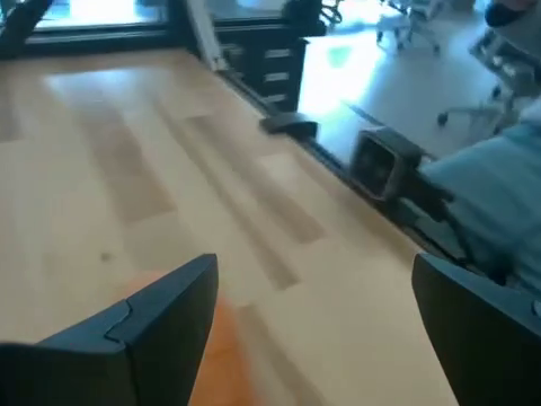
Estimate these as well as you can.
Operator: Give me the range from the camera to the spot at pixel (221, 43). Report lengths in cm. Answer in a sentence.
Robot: From the viewpoint of this photo, the spot at pixel (221, 43) is 59.7 cm away.
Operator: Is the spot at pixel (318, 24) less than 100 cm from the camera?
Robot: Yes
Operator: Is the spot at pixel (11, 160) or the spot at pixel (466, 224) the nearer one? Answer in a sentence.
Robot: Weighing the spot at pixel (11, 160) against the spot at pixel (466, 224) for camera distance, the nearer is the spot at pixel (466, 224).
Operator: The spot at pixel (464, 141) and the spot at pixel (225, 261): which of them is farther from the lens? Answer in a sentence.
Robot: Of the spot at pixel (464, 141) and the spot at pixel (225, 261), the more remote from the camera is the spot at pixel (464, 141).
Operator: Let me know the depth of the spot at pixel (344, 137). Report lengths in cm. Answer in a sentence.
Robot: The distance between the lens and the spot at pixel (344, 137) is 216.8 cm.
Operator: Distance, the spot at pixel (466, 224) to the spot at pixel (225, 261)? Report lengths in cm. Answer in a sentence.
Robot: distance from the spot at pixel (466, 224) to the spot at pixel (225, 261) is roughly 16.9 cm
